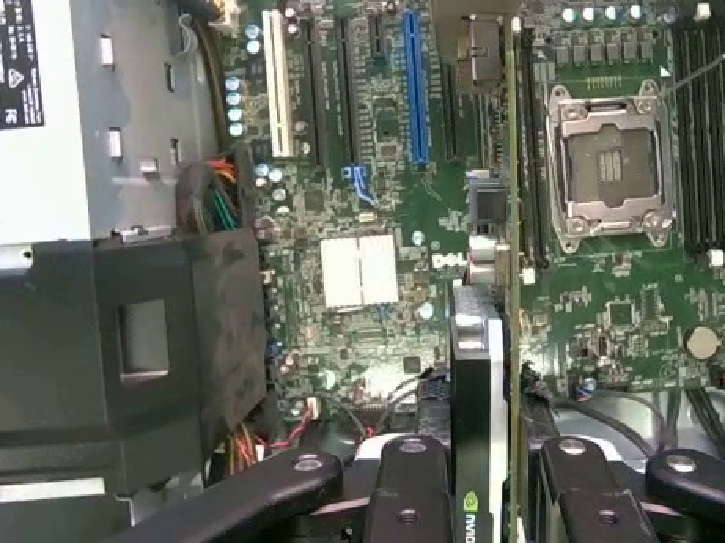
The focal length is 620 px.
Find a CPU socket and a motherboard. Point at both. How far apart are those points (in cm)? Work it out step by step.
CPU socket: at (607, 144), depth: about 38.8 cm
Motherboard: at (381, 156), depth: about 38.7 cm
Gap in the image plane: about 14.2 cm
Depth gap = 38.8 - 38.7 = 0.1 cm
Total distance = sqrt(gap in the image plane^2 + depth gap^2) = sqrt(14.2^2 + 0.1^2) = 14.2 cm
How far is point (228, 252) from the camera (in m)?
0.317
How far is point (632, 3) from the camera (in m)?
0.388
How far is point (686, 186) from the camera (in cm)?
39.1
